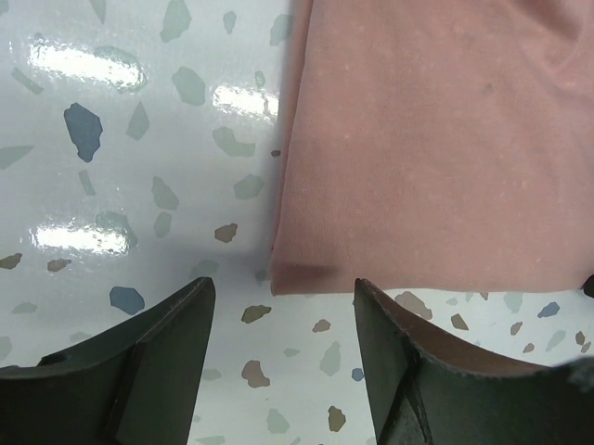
Question: Is the pink cloth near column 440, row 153 at a distance of less than 70 millimetres from the tips of the gripper fingers?
Answer: no

